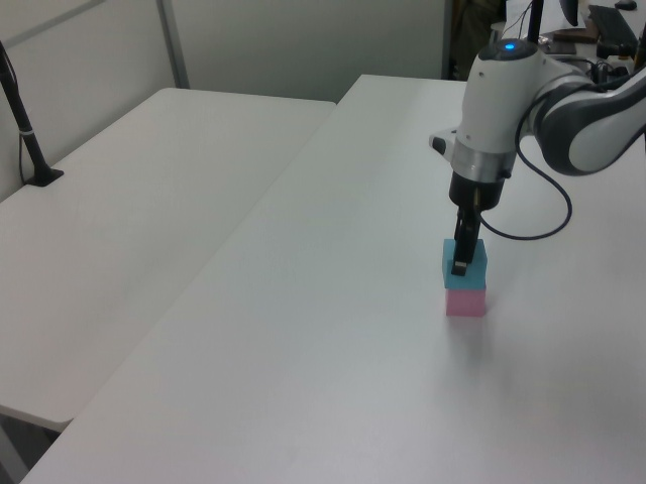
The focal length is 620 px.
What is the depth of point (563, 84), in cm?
77.6
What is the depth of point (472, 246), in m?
0.891
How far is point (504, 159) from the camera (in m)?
0.836
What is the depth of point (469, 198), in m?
0.884
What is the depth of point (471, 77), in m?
0.796
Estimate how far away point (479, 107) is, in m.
0.796
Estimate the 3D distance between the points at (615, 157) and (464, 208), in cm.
21.7
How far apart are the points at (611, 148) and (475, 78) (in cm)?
18.6
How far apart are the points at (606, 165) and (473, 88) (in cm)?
18.9
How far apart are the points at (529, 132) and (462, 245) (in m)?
0.182
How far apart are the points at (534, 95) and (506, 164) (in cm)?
9.8
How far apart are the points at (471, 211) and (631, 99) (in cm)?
26.0
